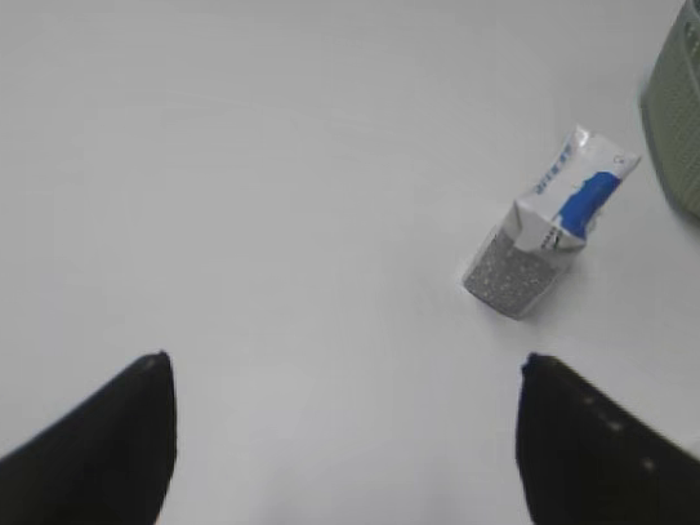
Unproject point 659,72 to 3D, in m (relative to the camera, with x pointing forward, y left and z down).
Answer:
(0.415, -0.201, -0.124)

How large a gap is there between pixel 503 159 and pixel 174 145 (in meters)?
0.22

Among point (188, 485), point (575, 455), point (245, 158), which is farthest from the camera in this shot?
point (245, 158)

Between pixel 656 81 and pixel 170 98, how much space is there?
12.69 inches

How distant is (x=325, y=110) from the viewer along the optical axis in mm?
428

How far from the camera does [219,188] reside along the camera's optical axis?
39.6cm

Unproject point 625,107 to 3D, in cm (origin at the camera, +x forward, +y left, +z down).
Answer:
(45.1, -19.5, -11.0)

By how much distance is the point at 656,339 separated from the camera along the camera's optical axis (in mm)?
375

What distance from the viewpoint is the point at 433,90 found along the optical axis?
0.44 m

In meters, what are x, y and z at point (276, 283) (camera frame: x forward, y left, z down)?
(0.372, 0.043, 0.012)

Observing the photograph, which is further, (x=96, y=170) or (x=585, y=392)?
(x=96, y=170)

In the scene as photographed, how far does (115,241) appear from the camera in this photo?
37.5cm

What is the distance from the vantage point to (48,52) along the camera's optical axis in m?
0.43

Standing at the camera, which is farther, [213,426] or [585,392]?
[213,426]

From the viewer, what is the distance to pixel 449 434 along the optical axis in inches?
13.52

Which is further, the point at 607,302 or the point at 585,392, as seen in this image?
the point at 607,302

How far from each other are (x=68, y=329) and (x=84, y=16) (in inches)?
9.34

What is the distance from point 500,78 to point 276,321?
0.793 feet

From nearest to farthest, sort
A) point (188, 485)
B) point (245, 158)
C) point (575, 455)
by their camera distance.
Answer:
point (575, 455) < point (188, 485) < point (245, 158)

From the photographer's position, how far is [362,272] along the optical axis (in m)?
0.38

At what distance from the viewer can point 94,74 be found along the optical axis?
0.42 metres

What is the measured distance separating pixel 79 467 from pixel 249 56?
40.3 centimetres

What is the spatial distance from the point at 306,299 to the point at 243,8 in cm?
23.7
